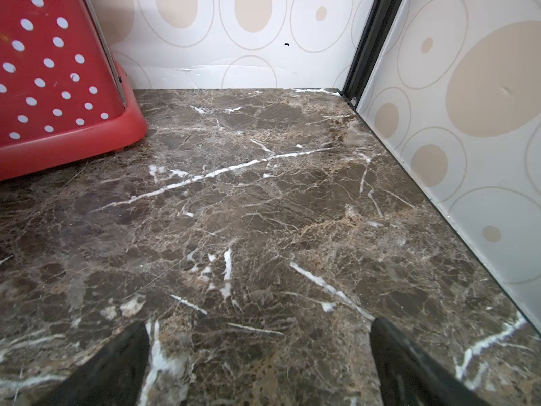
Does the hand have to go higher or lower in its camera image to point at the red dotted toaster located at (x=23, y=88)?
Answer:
Shift up, then it points at the red dotted toaster located at (x=23, y=88).
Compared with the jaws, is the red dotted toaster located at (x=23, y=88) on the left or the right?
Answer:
Going by the photo, left.
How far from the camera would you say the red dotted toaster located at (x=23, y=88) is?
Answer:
I'd say 7.6 inches.
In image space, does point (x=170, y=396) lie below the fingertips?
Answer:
Yes.
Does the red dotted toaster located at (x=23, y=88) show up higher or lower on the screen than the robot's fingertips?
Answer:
The red dotted toaster located at (x=23, y=88) is higher in the picture.
